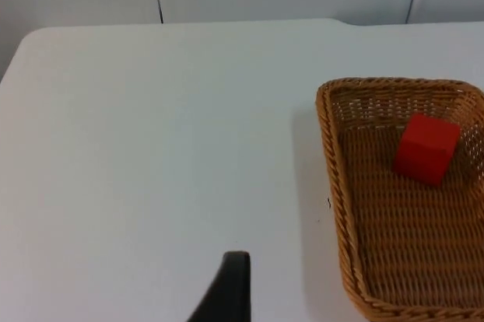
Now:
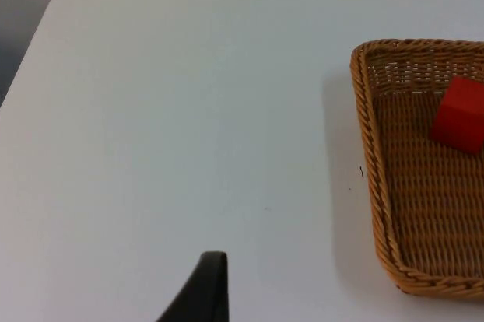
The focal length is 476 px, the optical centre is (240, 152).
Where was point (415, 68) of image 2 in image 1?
[378, 104]
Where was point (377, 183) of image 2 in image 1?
[343, 216]
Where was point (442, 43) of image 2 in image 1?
[402, 81]
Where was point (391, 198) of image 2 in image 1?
[357, 230]
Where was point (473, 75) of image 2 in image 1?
[433, 111]
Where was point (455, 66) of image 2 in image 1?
[415, 102]
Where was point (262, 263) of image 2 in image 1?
hidden
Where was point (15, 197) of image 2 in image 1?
out of view
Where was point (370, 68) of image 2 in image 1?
[335, 104]
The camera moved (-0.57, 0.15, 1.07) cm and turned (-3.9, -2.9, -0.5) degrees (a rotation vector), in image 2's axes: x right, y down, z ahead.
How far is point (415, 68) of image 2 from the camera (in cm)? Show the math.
In image 1: (378, 104)
Lens distortion: small
Corrected for the turn = (378, 104) rotated by (3.9, 2.9, 0.5) degrees = (407, 71)
Disparity in x = 407 - 415 = -8 px, too small to triangulate
Depth ≈ 54.7 cm
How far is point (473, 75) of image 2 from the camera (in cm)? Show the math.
In image 1: (433, 111)
Lens distortion: small
Corrected for the turn = (433, 111) rotated by (3.9, 2.9, 0.5) degrees = (464, 79)
Disparity in x = 464 - 473 = -9 px, too small to triangulate
Depth ≈ 54.6 cm
